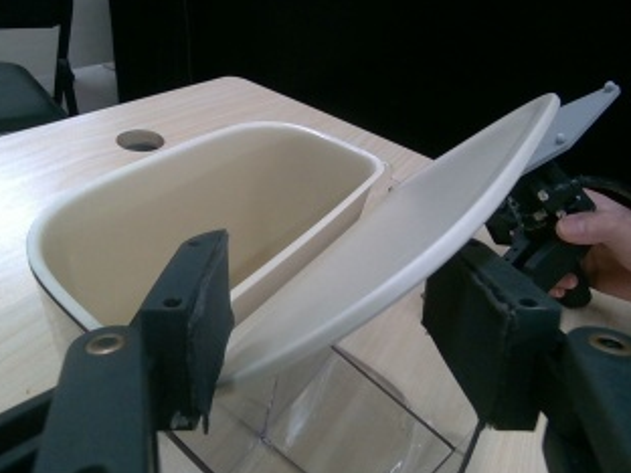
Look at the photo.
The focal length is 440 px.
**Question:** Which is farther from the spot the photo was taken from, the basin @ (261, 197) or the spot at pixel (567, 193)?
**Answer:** spot at pixel (567, 193)

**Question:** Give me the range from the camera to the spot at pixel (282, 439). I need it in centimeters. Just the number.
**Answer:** 24.0

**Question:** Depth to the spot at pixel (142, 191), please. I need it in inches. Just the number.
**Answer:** 7.1

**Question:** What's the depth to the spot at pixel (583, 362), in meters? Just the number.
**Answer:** 0.064

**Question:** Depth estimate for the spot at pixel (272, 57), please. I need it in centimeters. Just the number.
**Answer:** 101.4

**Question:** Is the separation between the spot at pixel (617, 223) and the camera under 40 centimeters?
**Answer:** Yes.

